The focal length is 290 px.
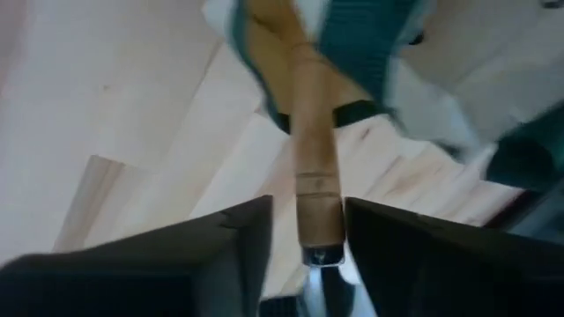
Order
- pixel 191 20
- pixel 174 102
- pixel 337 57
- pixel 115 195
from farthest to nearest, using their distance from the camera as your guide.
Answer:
pixel 115 195
pixel 174 102
pixel 191 20
pixel 337 57

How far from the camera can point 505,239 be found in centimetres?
5.5

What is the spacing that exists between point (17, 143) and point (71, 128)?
0.034m

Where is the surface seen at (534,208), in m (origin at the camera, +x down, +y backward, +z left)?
(0.066, -0.393, -0.349)

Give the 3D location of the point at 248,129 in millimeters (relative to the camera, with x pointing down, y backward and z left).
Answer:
(-24, -222, 27)

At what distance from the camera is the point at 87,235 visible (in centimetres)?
23.7

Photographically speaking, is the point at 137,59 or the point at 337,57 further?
the point at 137,59

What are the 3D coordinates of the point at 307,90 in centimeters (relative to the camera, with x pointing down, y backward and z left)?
(-2.5, -10.2, -0.9)

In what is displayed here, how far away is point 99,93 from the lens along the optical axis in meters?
0.178

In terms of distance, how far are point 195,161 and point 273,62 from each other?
143 mm

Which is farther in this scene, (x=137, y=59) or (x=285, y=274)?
(x=285, y=274)

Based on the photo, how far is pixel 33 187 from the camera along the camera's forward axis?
20.1 centimetres

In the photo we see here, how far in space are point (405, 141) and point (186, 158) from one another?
20.3 centimetres

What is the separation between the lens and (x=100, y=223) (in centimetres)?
23.4

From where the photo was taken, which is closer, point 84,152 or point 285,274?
point 84,152

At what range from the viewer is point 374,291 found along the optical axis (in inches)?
3.17

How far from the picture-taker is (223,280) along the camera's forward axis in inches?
1.97

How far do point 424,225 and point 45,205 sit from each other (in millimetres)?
256

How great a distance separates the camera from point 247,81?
0.201 m

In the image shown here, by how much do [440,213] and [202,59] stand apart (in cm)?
34.1

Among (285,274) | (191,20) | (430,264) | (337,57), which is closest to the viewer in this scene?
(430,264)

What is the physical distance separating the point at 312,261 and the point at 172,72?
0.151 metres

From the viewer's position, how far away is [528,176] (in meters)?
0.097
